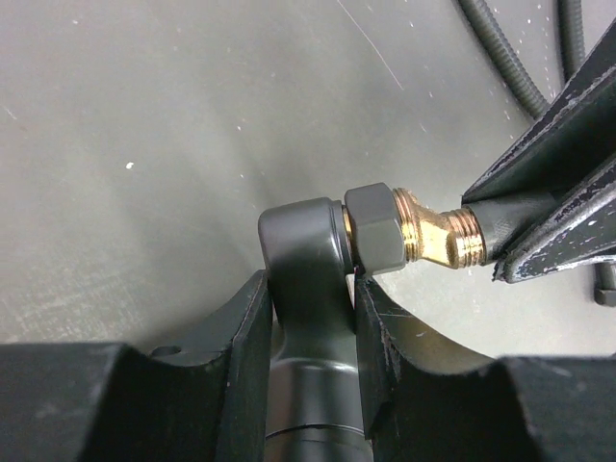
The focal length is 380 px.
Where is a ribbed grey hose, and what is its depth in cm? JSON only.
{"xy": [477, 13], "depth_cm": 26.5}
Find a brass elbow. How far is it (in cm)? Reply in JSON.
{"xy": [446, 238], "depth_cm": 12.1}
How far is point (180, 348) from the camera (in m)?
0.077
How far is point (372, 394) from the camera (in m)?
0.085
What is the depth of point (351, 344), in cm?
13.0
